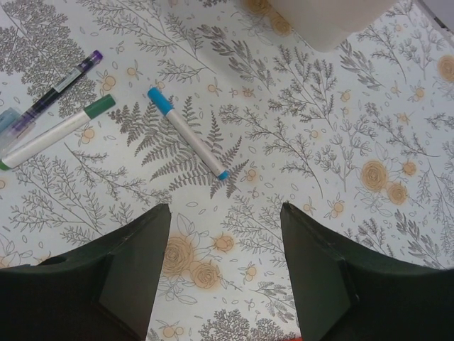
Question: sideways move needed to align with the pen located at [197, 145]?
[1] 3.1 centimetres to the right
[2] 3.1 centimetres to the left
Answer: [2] 3.1 centimetres to the left

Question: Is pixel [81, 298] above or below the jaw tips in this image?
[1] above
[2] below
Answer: [2] below

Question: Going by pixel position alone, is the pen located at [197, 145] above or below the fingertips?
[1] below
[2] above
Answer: [2] above

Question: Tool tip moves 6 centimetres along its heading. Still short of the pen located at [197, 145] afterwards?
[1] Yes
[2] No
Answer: [1] Yes

